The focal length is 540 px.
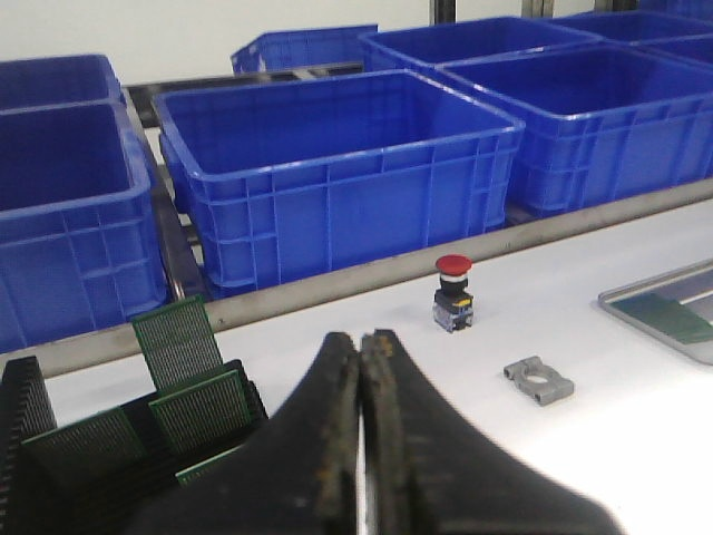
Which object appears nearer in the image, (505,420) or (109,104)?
(505,420)

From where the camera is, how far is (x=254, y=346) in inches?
23.55

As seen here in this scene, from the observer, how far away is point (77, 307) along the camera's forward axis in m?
0.562

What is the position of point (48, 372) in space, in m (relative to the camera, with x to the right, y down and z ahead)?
(-0.320, 0.135, 0.571)

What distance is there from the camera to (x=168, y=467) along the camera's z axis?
15.95 inches

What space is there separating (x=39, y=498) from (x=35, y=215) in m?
0.255

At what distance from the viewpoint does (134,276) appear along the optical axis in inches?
22.52

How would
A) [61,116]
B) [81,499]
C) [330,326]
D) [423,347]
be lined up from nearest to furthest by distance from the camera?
[81,499]
[423,347]
[330,326]
[61,116]

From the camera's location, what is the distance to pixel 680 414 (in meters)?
0.463

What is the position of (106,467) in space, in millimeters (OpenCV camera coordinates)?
(-183, 164, 402)

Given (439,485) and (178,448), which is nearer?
(439,485)

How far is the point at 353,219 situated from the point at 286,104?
31.1cm

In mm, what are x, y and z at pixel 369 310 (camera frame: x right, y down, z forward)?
(14, 81, 653)

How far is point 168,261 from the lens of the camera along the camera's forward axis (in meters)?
0.692

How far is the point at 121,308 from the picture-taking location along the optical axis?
1.911 ft

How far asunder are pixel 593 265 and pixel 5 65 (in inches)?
40.18

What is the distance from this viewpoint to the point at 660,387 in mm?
496

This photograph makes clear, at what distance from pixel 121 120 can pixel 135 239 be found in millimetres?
225

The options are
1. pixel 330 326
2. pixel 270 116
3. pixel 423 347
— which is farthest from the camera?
pixel 270 116

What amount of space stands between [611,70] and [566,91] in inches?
3.89

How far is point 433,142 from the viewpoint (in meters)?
0.656

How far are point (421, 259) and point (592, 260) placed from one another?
23.1 cm

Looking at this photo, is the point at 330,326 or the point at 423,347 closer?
the point at 423,347
